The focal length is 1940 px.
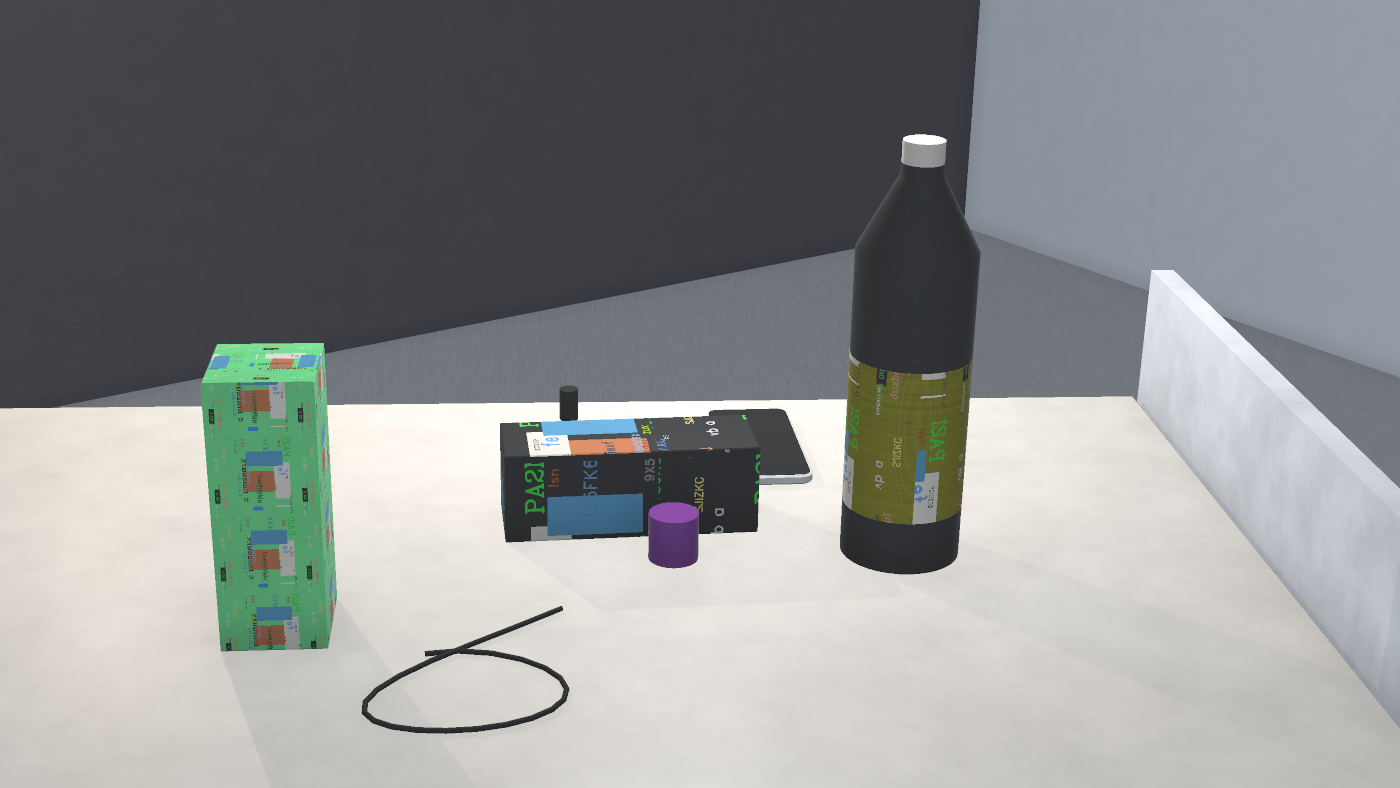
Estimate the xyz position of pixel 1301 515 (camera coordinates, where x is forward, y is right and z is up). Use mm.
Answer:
(1392, 432, -87)

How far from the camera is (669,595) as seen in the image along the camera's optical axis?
1366 millimetres

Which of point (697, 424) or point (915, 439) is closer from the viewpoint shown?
point (915, 439)

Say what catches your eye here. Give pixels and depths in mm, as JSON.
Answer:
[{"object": "cylinder", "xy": [673, 535], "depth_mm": 1397}, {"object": "bottle", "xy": [910, 372], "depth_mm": 1350}]

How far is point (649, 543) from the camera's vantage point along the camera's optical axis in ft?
4.638

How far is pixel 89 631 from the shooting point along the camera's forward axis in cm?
129.9

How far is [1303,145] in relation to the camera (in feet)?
13.629

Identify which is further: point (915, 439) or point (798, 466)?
point (798, 466)

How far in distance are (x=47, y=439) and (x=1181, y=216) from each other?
3332 mm

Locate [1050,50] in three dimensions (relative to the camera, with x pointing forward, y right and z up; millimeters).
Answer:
(4701, 850, 833)

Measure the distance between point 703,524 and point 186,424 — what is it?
48.2 centimetres

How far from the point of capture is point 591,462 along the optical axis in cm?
142.7

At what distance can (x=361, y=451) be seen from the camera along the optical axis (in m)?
1.598

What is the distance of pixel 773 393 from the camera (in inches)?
153.75

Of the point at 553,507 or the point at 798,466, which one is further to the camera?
the point at 798,466

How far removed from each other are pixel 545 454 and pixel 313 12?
2610 millimetres

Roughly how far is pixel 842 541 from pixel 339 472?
41.6 centimetres

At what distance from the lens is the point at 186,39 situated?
3686 mm
